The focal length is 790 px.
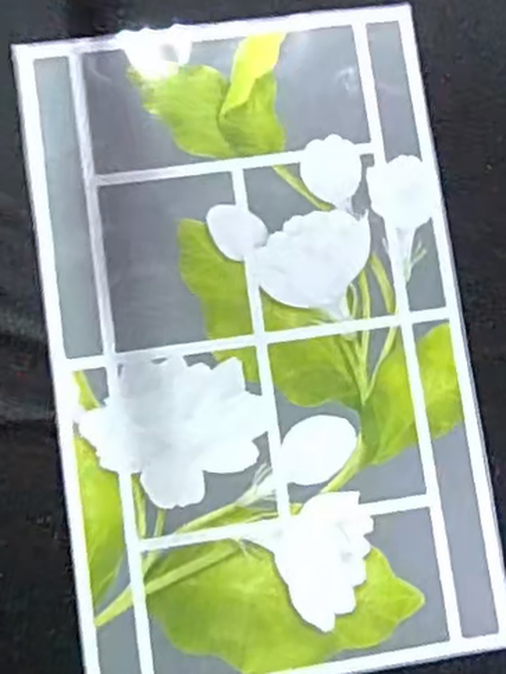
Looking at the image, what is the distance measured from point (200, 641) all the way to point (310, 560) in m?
0.075

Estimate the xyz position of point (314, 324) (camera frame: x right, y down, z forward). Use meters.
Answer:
(0.037, -0.008, 0.461)

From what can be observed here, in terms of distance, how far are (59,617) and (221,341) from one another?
19.4cm

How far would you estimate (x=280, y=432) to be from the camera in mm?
459

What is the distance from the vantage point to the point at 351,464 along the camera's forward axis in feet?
1.503

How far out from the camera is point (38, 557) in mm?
493

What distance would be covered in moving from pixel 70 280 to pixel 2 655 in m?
0.221

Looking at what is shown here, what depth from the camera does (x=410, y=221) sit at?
46.2cm

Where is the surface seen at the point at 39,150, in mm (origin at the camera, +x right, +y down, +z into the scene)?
(-125, -111, 469)

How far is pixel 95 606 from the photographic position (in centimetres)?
45.5

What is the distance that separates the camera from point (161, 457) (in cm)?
46.1

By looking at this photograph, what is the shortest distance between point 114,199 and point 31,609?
0.812 feet

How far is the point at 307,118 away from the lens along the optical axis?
46.8 centimetres

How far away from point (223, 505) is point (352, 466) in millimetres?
77

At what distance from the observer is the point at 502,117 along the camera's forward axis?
0.475m

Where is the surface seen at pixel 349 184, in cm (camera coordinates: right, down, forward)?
(5.8, -9.2, 46.5)

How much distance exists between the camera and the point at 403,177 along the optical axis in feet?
1.522

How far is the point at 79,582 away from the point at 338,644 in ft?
0.486
